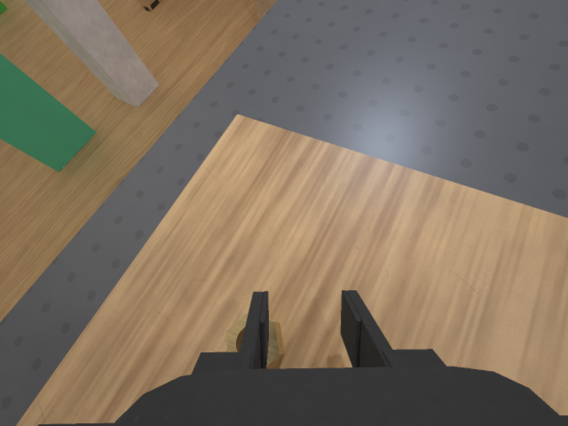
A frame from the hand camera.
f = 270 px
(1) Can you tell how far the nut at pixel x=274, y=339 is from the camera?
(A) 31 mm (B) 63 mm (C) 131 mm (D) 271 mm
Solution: (C) 131 mm
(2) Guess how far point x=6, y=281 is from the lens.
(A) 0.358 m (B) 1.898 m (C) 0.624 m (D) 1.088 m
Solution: (D) 1.088 m
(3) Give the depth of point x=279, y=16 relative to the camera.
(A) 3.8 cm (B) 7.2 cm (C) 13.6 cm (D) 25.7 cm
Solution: (D) 25.7 cm
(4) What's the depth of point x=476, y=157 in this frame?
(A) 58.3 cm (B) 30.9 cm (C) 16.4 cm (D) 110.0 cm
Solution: (C) 16.4 cm
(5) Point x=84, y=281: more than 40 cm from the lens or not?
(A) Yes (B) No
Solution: (B) No
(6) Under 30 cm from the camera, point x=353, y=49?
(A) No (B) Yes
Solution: (B) Yes
